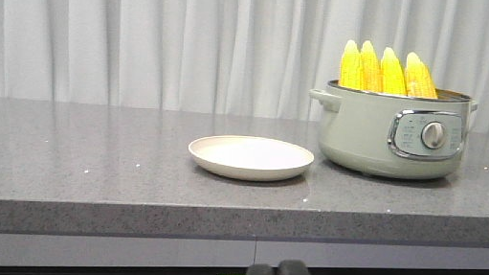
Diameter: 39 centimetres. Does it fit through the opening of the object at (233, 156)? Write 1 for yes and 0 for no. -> 0
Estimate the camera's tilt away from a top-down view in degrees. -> 77°
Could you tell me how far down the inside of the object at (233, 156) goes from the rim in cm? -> 2 centimetres
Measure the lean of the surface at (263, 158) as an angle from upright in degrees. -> 84°
